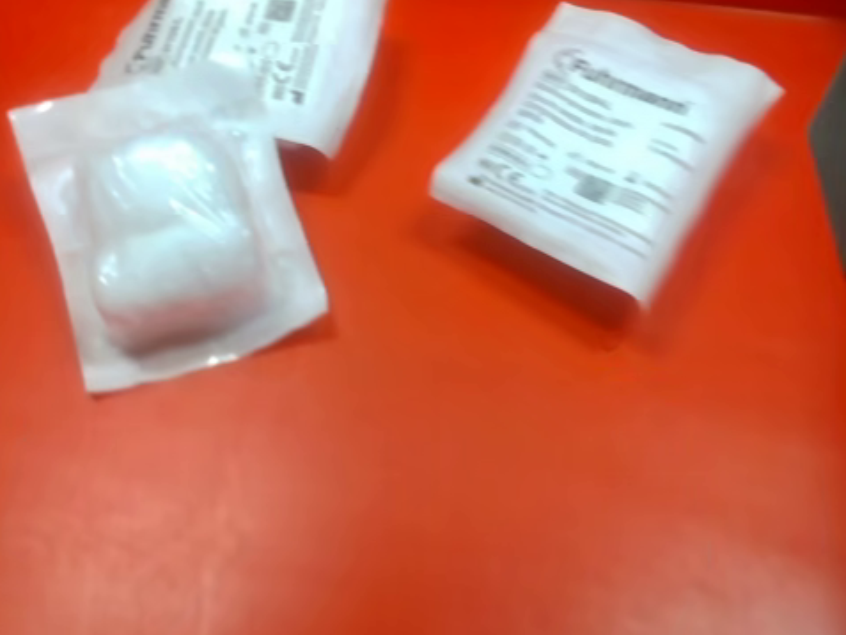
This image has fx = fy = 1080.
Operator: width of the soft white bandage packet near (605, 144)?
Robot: 6.7 centimeters
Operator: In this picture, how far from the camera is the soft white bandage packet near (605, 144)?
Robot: 30.8 centimeters
